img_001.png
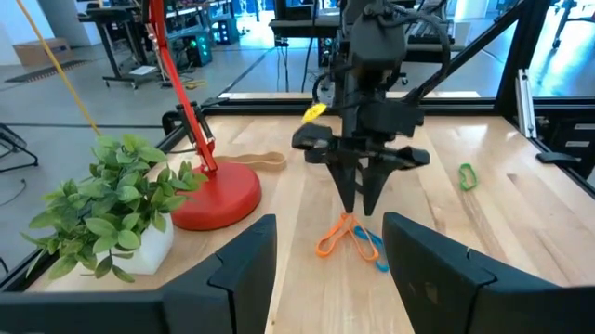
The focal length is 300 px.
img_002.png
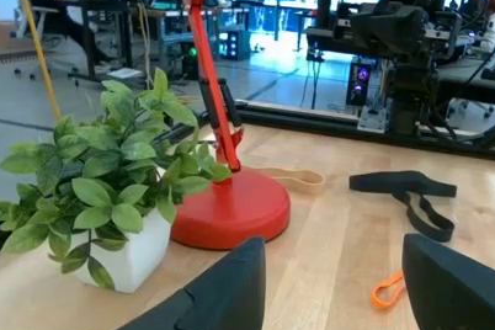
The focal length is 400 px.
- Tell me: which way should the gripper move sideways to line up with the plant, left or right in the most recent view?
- left
